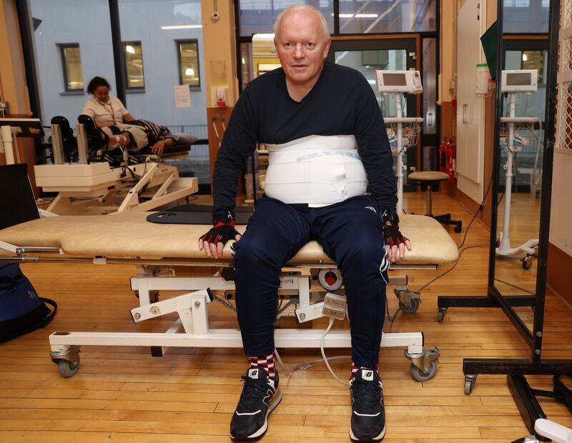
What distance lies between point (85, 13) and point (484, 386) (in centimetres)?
653

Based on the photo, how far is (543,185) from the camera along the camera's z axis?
1425 mm

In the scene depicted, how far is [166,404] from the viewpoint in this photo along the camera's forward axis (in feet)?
5.20

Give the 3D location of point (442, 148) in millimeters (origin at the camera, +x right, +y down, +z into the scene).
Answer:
(1575, -736, 5117)

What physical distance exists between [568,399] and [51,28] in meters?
7.06

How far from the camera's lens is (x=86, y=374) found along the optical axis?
181 cm

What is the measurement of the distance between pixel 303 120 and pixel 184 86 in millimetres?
4786

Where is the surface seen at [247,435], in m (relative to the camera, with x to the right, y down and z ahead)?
(-0.10, 0.57, 1.37)

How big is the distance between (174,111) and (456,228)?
13.3 ft

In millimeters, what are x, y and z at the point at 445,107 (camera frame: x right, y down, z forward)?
(1758, -1260, 5633)

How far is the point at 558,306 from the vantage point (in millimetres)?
2244

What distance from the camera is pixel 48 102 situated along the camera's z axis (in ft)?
21.9

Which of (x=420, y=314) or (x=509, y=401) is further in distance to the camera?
(x=420, y=314)

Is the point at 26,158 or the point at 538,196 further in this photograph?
the point at 26,158

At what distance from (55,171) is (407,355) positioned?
9.02 feet

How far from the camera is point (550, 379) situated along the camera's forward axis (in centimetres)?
164

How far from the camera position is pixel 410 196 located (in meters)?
5.73

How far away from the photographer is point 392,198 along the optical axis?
1.65 metres

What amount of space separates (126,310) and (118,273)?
27.4 inches

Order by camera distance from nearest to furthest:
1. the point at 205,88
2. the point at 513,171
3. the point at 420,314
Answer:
the point at 420,314 → the point at 513,171 → the point at 205,88

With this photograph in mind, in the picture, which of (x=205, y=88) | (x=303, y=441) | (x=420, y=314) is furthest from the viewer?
(x=205, y=88)

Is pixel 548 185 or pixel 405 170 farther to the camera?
pixel 405 170

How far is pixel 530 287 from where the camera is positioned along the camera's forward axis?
2275 mm
